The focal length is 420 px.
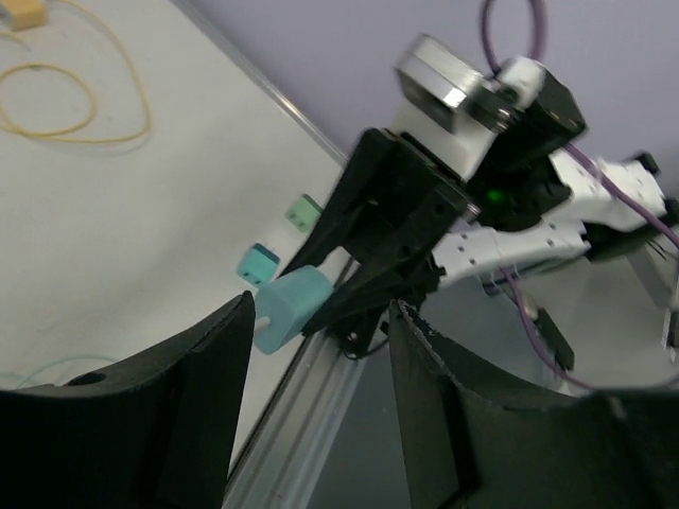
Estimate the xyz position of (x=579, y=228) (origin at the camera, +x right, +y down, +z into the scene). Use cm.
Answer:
(30.6, -3.6, 52.2)

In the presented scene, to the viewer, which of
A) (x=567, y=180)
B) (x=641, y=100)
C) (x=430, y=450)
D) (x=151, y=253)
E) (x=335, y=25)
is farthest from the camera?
(x=335, y=25)

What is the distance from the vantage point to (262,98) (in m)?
0.716

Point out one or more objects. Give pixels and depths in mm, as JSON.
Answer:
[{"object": "plug", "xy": [289, 308], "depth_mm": 224}]

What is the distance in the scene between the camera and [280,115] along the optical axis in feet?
2.382

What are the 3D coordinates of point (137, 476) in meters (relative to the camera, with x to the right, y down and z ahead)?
(-0.033, 0.036, 0.067)

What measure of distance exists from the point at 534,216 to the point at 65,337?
44.5 centimetres

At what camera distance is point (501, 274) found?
0.861 metres

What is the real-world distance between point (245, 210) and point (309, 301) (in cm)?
38.8

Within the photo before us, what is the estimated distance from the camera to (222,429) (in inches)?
4.34

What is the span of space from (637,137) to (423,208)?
22.85 inches

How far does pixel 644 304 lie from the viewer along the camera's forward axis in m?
0.848

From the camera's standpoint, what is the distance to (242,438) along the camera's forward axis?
458mm

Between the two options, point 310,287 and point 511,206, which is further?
point 511,206

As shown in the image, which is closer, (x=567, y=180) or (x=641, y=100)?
(x=567, y=180)

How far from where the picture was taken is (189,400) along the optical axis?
86 millimetres

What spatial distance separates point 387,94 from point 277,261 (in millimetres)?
380

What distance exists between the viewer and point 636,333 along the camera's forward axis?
2.926 ft
